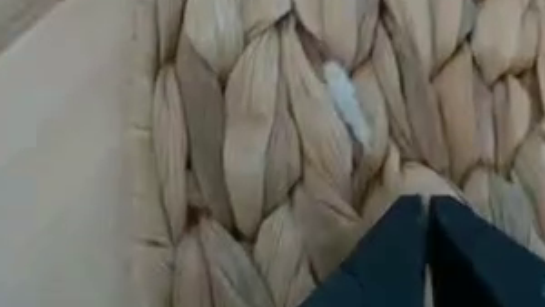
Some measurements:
Q1. How far would I have to move to get from the spot at [39, 195] to the spot at [166, 122] in a straight line (inches)? No need to be exact. Format: JSON
A1. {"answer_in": 1}

Q2. Do you think the spot at [160, 175] or the spot at [375, 286] is closer to the camera? Format: JSON
A2. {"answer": "spot at [375, 286]"}

Q3. Find the distance between the spot at [151, 77] and the spot at [375, 286]. In inches, please. No need to be exact. Format: JSON
A3. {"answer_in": 3}

Q4. How far into the scene is the spot at [28, 104], counting from the camera (inches)? No need to be exact. Format: JSON
A4. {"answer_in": 5}

